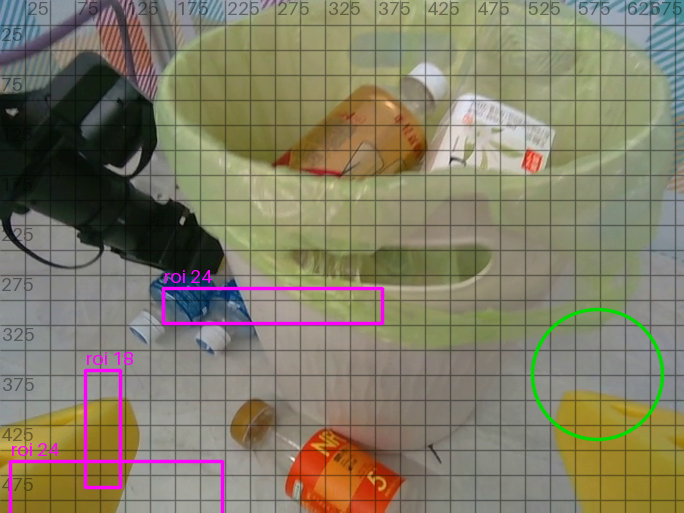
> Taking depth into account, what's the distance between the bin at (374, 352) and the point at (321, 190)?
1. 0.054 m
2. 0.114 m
2
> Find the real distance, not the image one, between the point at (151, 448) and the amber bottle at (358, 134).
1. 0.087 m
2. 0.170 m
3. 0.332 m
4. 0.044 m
3
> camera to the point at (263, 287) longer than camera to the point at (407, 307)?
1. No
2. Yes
2
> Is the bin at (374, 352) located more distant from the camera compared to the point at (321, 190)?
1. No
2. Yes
2
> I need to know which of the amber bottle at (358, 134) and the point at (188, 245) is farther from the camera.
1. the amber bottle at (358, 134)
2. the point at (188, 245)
2
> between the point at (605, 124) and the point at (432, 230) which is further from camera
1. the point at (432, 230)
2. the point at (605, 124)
2
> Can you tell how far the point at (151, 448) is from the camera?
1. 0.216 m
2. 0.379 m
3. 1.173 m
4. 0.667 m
2
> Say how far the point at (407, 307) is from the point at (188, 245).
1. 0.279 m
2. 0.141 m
1
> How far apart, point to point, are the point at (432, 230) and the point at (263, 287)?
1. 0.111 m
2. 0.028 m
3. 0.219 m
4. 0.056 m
1
